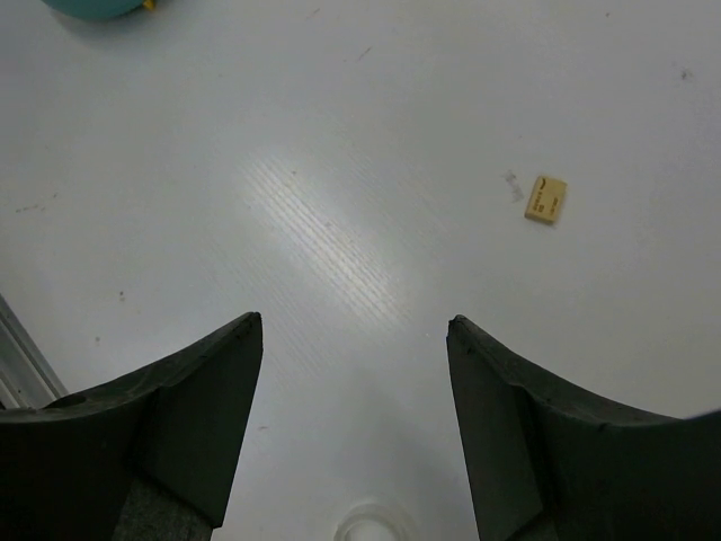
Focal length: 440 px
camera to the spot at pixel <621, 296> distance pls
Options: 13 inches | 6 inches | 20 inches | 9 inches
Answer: 13 inches
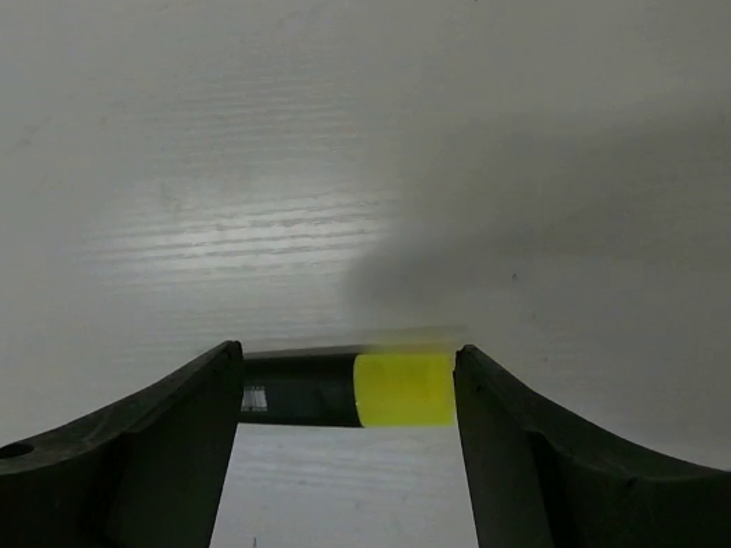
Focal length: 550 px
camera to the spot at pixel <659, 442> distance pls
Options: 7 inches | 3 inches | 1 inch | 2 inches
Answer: 7 inches
